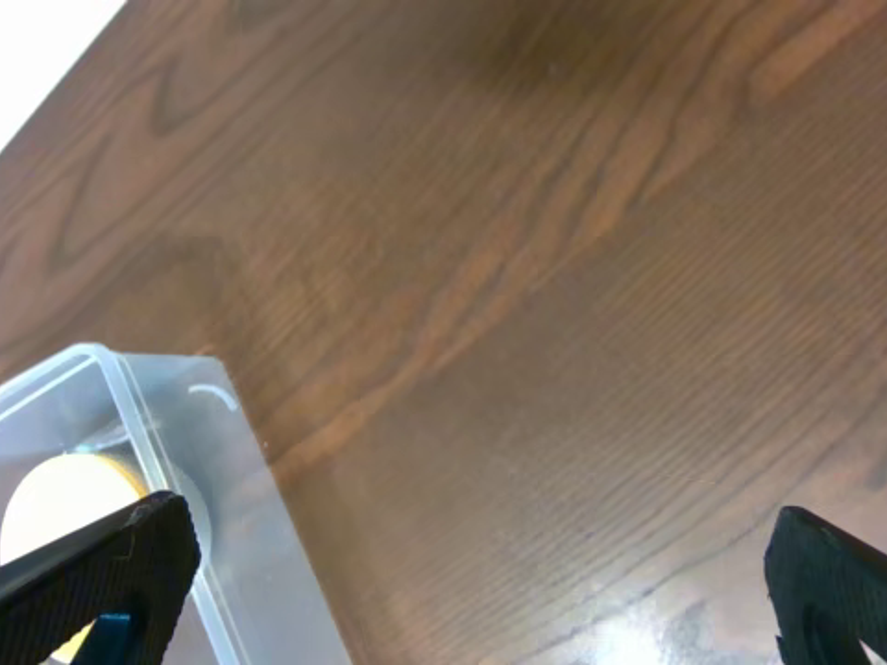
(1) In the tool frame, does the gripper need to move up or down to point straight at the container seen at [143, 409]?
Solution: Down.
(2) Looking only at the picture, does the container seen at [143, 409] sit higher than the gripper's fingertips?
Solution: Yes.
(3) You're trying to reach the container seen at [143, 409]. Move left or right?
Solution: Left.
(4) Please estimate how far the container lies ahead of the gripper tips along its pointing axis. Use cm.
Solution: Approximately 18.6 cm.
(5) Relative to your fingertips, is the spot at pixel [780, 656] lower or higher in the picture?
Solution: Lower.
